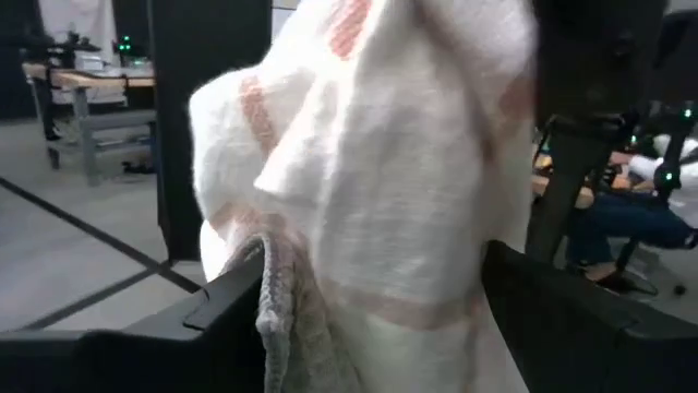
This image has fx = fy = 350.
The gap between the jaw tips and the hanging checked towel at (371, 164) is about 3.5 cm.
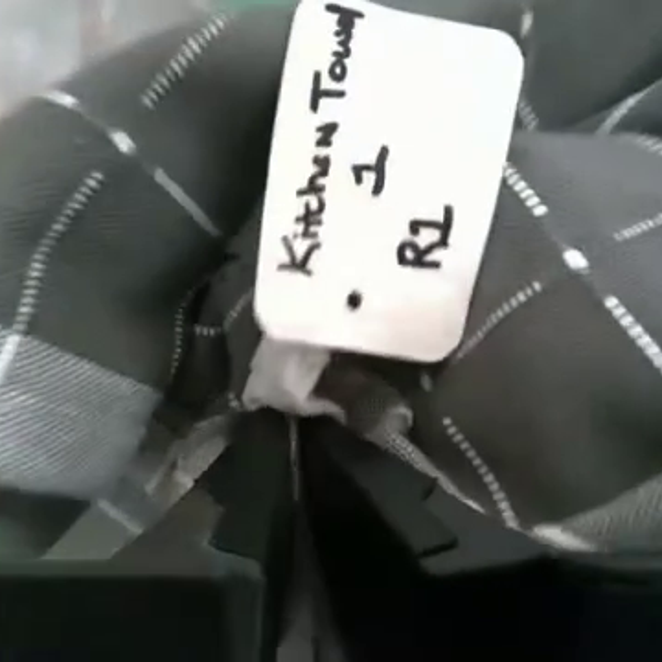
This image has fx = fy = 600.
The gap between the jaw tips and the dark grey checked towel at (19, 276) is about 5.6 cm.
